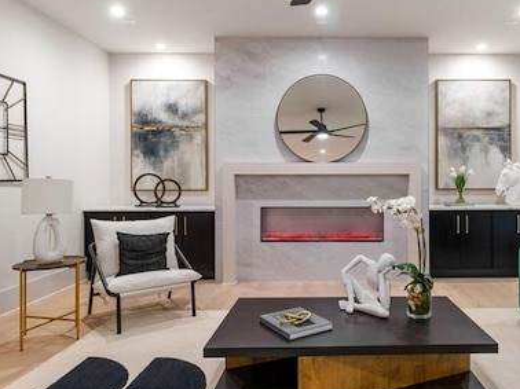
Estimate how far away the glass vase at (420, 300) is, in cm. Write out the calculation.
Opposite edges: (418, 284), (418, 319)
Physical size ≈ 19.7 cm
Size in pixels = 319 - 284 = 35 px
Focal length ≈ 470 px
Distance from the camera = focal length × physical size / size in pixels = 470 × 19.7 / 35 = 264.5 cm
